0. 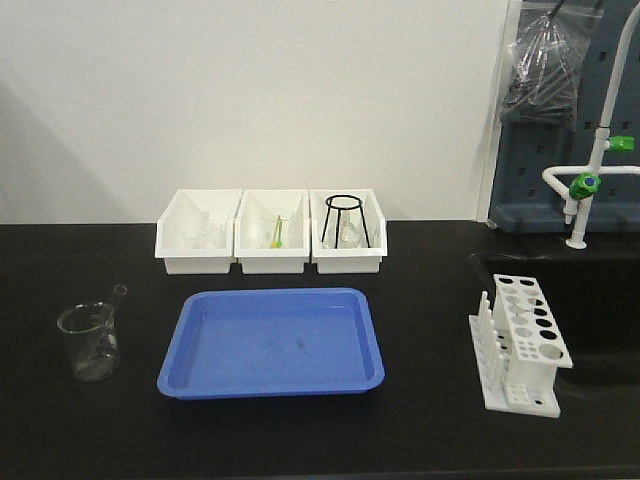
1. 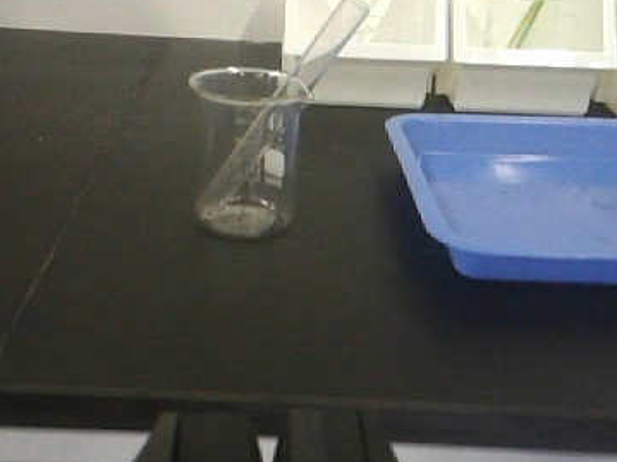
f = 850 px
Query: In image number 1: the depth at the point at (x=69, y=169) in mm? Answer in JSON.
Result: {"value_mm": 641}
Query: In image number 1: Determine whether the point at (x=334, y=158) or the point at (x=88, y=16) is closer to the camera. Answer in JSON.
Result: {"value": "point at (x=334, y=158)"}
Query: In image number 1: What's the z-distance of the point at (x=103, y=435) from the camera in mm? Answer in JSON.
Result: {"value_mm": 410}
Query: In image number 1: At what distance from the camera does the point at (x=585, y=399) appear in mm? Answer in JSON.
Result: {"value_mm": 417}
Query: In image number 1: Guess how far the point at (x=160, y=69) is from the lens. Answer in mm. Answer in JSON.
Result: {"value_mm": 912}
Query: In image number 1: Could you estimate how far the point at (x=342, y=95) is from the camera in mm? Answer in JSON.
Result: {"value_mm": 826}
